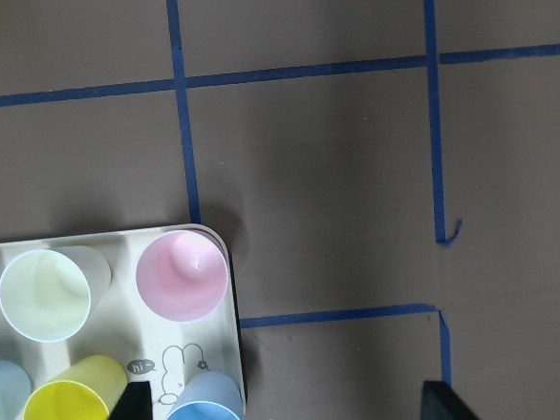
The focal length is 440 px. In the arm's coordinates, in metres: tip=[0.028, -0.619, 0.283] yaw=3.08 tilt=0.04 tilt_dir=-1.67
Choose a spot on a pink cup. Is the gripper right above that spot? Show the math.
Pink cup: at (183, 272)
Going straight down, the gripper lands at: (271, 267)
Error right in the picture ≈ -0.088 m
Error up in the picture ≈ -0.003 m
Picture right, in the arm's axes = (cos(yaw), sin(yaw)) = (cos(3.08), sin(3.08)) = (-0.998, 0.062)
Picture up, in the arm's axes = (-sin(yaw), cos(yaw)) = (-0.062, -0.998)
Move = error right × picture right + error up × picture up = -0.088 × (-0.998, 0.062) + (-0.003) × (-0.062, -0.998) = (0.088, -0.002) m
Goal = tip + move = (0.028, -0.619) + (0.088, -0.002) = (0.116, -0.621) m
Length of the move = √(0.088² + (-0.002)²) = 0.088 m
Lined up (within 0.02 m)? 0.088 ≥ 0.02, so no
